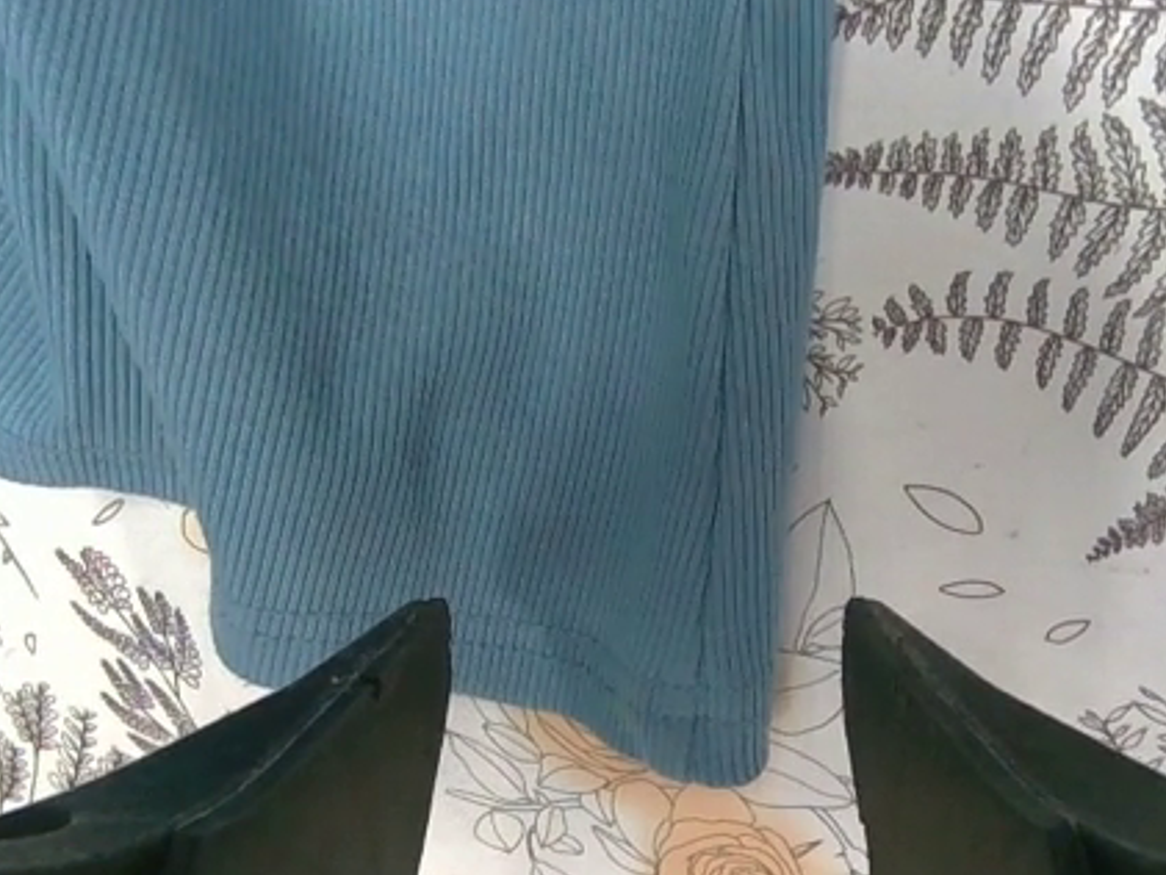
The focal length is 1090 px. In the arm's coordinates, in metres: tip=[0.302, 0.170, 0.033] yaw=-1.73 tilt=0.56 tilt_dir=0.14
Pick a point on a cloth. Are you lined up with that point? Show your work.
Cloth: at (322, 178)
Spot straight below the gripper: (660, 579)
Offset right in the picture ≈ -0.044 m
Offset up in the picture ≈ 0.059 m
Picture right, in the arm's axes = (cos(yaw), sin(yaw)) = (cos(-1.73), sin(-1.73)) = (-0.159, -0.987)
Picture up, in the arm's axes = (-sin(yaw), cos(yaw)) = (0.987, -0.159)
Move = offset right × picture right + offset up × picture up = -0.044 × (-0.159, -0.987) + 0.059 × (0.987, -0.159) = (0.065, 0.034) m
New position = tip + move = (0.302, 0.170) + (0.065, 0.034) = (0.367, 0.204) m
Length of the move = √(0.065² + 0.034²) = 0.073 m
Lined up (within 0.02 m)? 0.073 ≥ 0.02, so no
